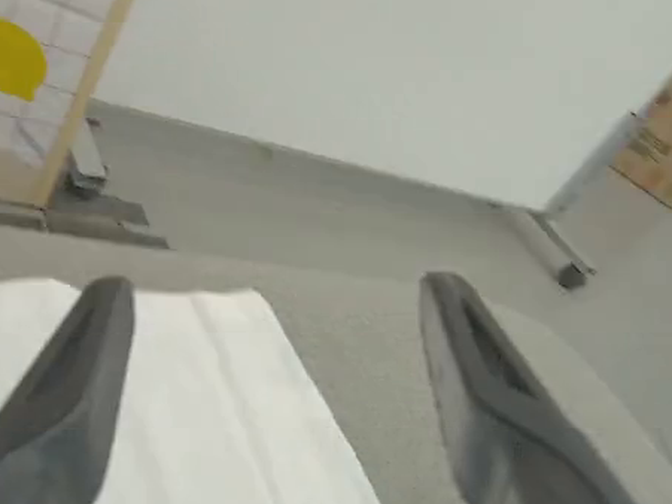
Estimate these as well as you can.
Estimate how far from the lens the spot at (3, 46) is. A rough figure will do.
757mm
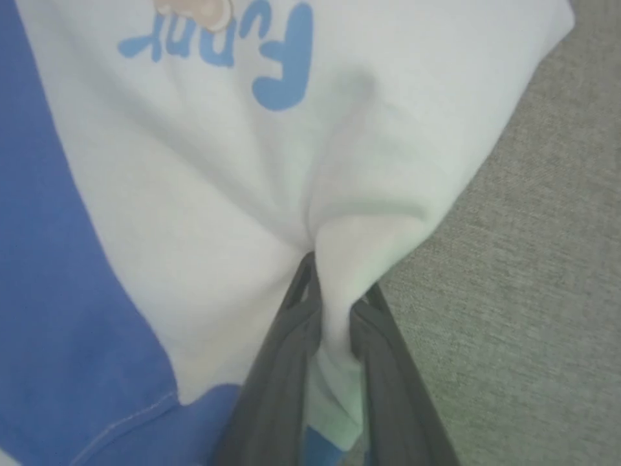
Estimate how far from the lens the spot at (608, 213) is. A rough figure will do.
99mm
